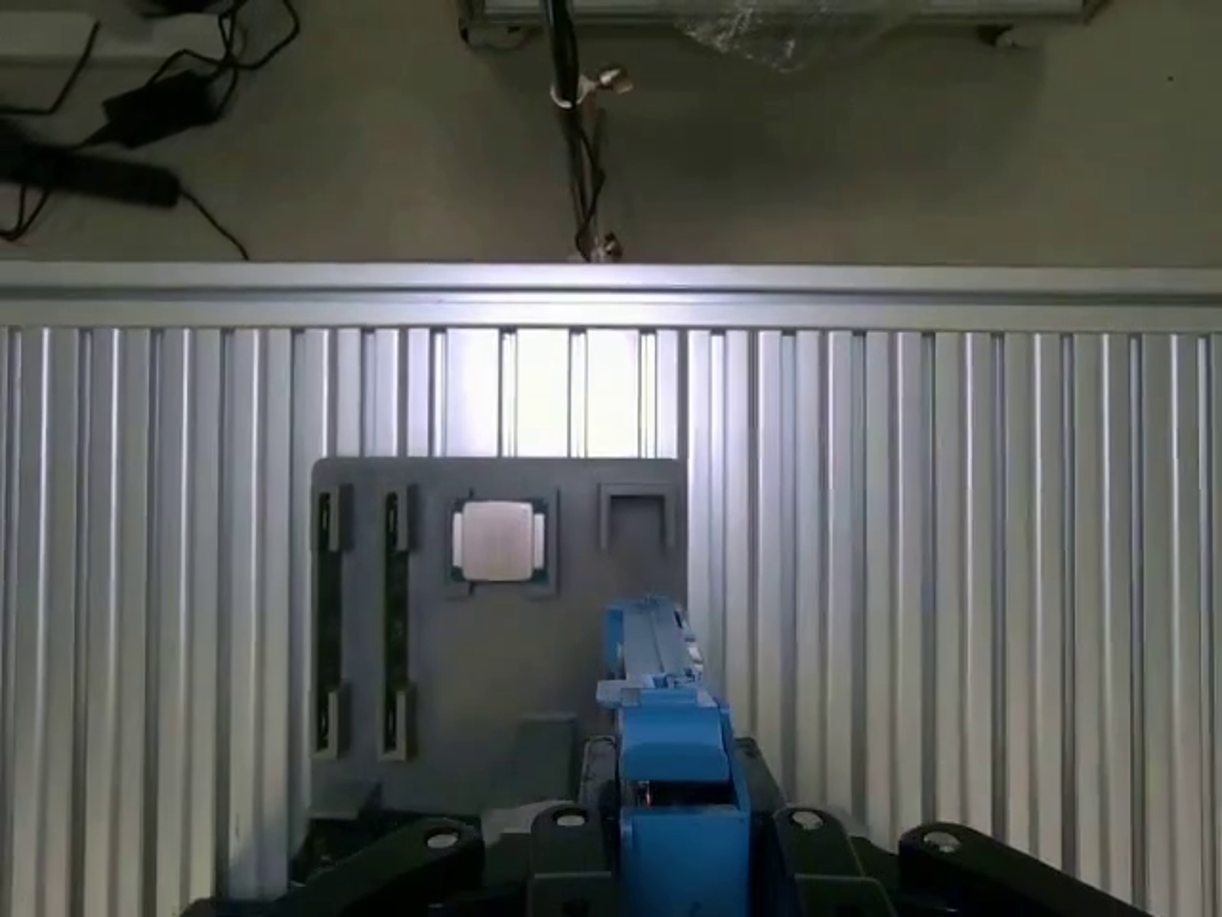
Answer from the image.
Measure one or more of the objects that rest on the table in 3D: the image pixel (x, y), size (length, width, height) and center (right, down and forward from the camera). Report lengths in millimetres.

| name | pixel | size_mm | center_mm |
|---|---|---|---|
| gray plastic board | [426, 679] | [198, 190, 35] | [-59, 94, 399] |

